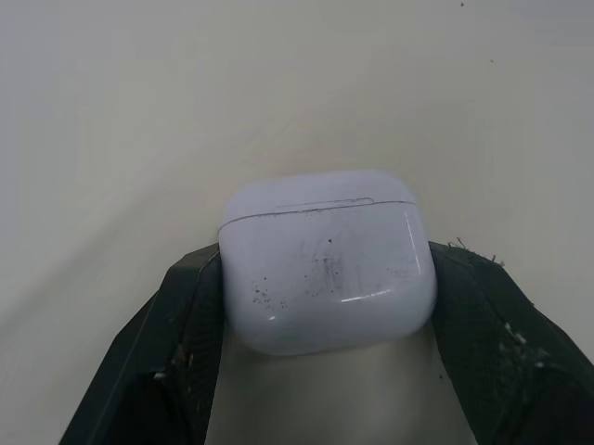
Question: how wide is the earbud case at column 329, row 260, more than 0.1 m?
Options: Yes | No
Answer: No

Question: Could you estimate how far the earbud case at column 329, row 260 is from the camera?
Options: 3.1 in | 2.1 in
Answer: 3.1 in

